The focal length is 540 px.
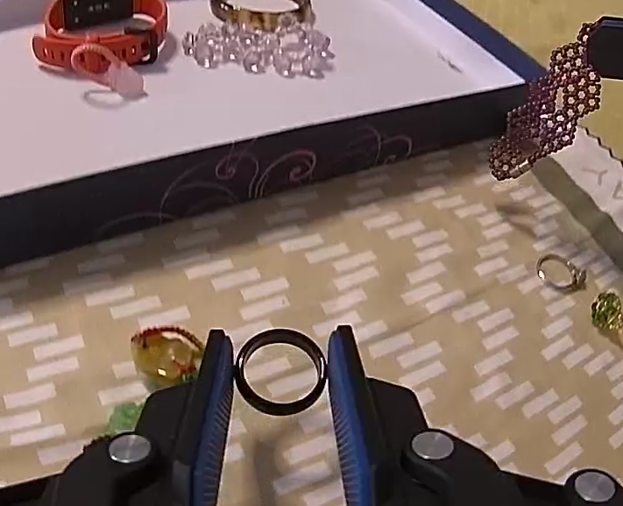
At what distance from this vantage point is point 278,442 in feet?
0.474

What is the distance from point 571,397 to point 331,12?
0.856ft

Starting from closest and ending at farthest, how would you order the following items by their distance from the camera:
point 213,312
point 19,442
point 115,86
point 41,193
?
point 19,442 < point 41,193 < point 213,312 < point 115,86

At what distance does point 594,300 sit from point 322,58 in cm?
18.2

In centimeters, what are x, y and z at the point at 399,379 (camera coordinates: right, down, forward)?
(2.8, 4.0, 16.4)

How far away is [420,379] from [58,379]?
0.110m

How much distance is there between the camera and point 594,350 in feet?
0.600

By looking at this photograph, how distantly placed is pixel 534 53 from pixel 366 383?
316 mm

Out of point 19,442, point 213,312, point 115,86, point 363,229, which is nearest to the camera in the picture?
point 19,442

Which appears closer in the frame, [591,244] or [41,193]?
[41,193]

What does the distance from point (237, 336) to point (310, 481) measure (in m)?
0.050

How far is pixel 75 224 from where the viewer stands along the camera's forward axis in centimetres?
16.4

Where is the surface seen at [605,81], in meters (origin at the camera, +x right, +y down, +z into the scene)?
(0.215, -0.118, 0.333)

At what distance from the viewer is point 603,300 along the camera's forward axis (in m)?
0.188

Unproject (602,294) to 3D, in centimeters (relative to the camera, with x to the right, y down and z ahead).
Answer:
(11.4, 1.8, 18.9)

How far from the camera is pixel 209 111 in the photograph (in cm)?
23.1

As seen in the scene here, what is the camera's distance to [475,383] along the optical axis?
16.7 centimetres

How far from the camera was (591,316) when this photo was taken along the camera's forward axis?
7.60 inches

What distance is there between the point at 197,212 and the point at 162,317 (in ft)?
0.146

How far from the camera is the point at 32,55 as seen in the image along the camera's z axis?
0.239 metres

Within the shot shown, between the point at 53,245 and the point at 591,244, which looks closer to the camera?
the point at 53,245

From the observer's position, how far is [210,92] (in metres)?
0.239

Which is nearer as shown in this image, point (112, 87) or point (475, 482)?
point (475, 482)
